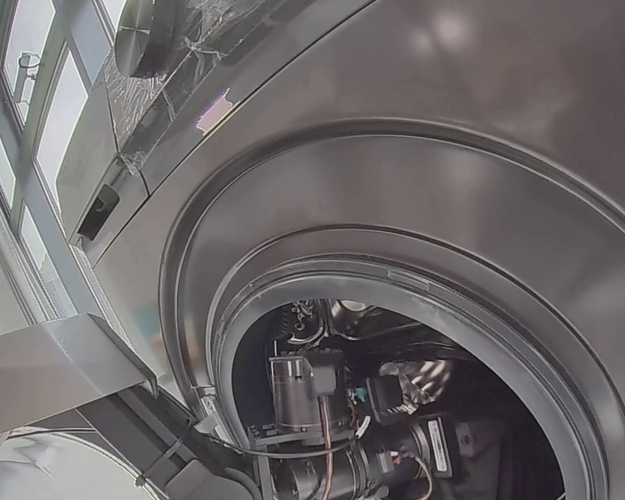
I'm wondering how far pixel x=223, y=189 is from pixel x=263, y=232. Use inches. Roughly 1.4 inches
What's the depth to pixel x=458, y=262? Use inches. Roughly 6.3 inches
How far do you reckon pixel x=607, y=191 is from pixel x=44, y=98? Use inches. Roughly 98.0 inches
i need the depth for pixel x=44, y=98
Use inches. Roughly 71.5 inches
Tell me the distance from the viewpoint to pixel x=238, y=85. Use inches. Roughly 7.3 inches
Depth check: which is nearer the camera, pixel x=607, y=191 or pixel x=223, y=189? Pixel x=607, y=191
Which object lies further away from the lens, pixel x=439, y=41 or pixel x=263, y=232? Pixel x=263, y=232
